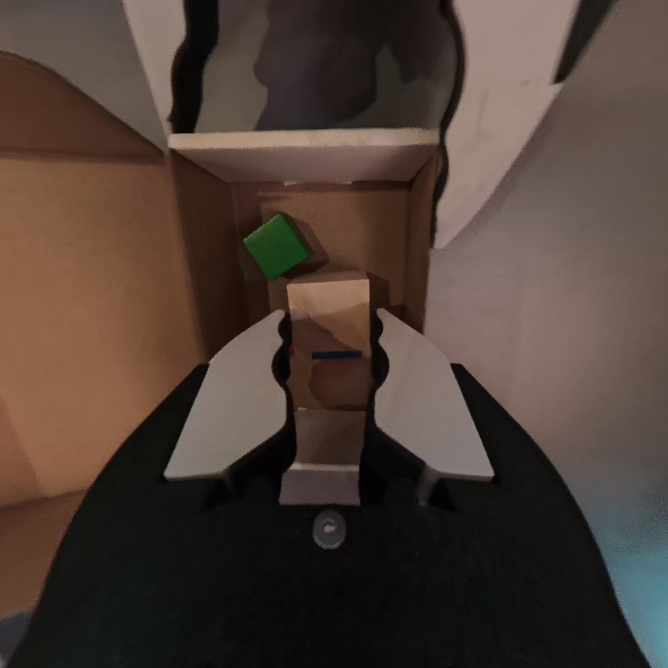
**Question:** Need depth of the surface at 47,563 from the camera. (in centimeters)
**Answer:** I'd estimate 10.5 cm.

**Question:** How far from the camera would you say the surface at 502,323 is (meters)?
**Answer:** 0.175 m, roughly.

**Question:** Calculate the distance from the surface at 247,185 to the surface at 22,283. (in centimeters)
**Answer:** Best guess: 10.6 cm.

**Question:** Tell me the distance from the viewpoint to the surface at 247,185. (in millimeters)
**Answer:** I'd say 155 mm.

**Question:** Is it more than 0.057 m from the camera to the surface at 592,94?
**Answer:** yep

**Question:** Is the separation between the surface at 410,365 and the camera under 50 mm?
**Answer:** nope

